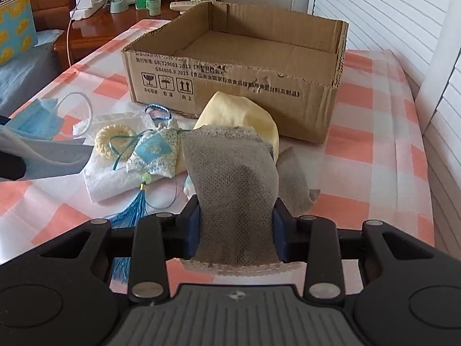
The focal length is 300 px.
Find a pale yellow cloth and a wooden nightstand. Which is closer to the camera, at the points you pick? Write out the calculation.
Pale yellow cloth: pixel (223, 110), depth: about 28.1 cm
Wooden nightstand: pixel (89, 32), depth: about 72.8 cm
Depths: 28.1 < 72.8
Closer: pale yellow cloth
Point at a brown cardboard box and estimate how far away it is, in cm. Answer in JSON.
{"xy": [277, 58], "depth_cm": 46.3}
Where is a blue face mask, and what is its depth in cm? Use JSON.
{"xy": [46, 158], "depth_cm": 16.6}
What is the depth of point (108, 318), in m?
0.043
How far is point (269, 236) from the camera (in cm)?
13.1
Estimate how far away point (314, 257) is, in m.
0.072
